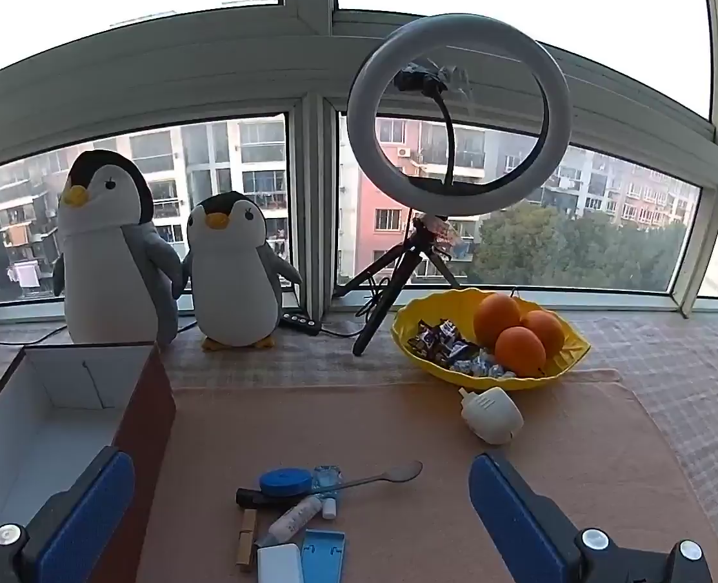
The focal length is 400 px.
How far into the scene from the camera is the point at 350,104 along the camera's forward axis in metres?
0.373

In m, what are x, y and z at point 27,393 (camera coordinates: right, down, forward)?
(-0.392, 0.113, 0.341)

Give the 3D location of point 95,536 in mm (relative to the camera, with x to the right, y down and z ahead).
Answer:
(-59, 56, 64)

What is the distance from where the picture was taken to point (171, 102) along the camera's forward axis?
437 millimetres

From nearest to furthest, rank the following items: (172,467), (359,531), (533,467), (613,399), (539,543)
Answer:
(539,543), (359,531), (172,467), (533,467), (613,399)

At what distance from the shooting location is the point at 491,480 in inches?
3.74

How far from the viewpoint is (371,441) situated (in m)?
0.415

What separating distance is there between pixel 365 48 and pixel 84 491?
0.515 meters

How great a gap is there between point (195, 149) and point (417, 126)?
0.328m

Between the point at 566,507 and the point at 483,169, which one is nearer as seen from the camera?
the point at 566,507

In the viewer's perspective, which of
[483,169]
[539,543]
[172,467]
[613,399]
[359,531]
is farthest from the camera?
[483,169]

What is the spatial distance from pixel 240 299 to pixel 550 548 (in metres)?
0.487

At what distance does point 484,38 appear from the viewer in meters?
0.310

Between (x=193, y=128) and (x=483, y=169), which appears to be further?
(x=483, y=169)

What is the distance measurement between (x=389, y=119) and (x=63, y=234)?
0.486m

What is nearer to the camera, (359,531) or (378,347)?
(359,531)

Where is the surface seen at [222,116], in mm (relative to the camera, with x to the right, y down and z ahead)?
(-180, -250, 496)

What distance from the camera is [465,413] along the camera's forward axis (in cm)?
42.1

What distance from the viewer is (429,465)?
1.278 ft

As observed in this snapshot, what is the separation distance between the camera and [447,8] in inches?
18.12

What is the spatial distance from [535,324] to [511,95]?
322mm

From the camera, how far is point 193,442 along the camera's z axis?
38.8cm

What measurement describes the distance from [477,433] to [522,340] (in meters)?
0.151
